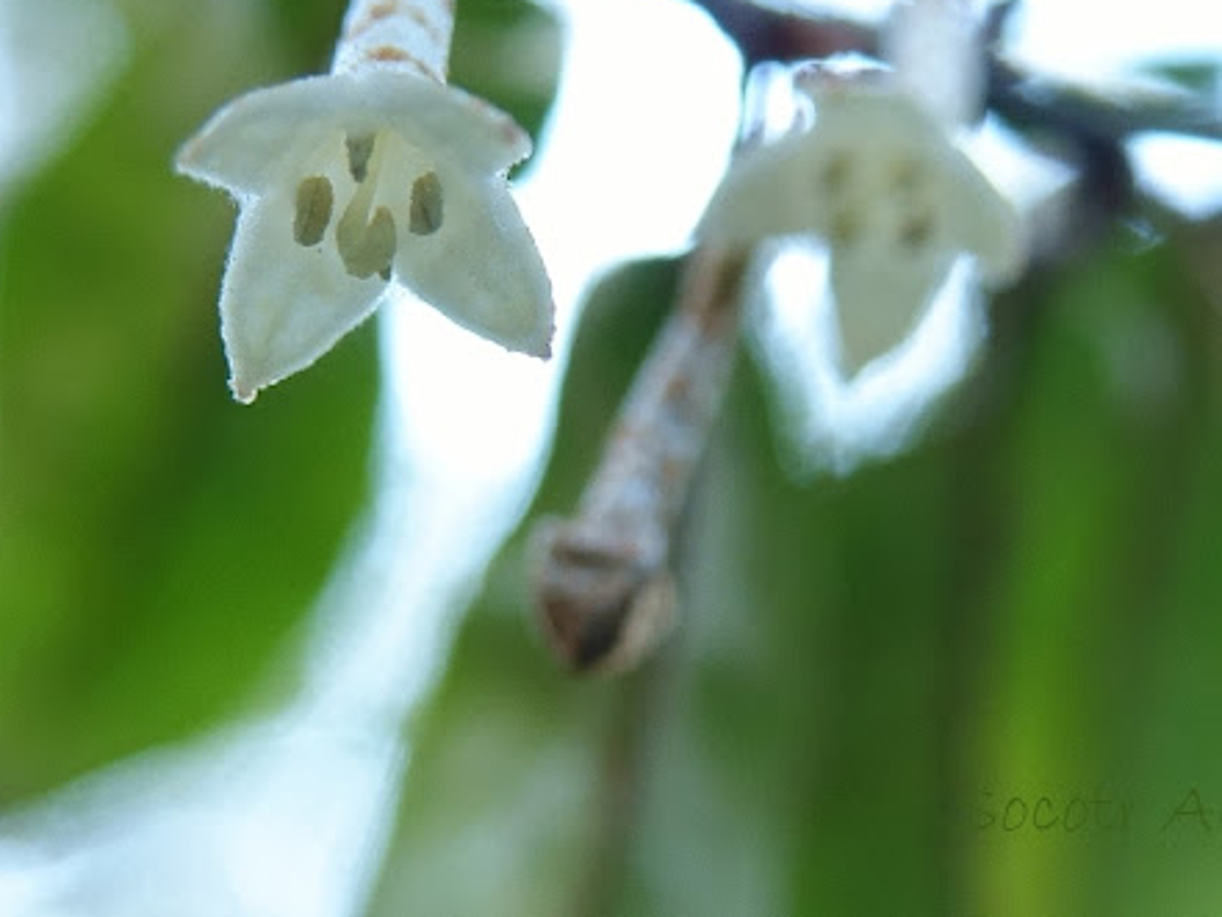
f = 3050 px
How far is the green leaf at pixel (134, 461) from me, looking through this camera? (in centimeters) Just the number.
9.5
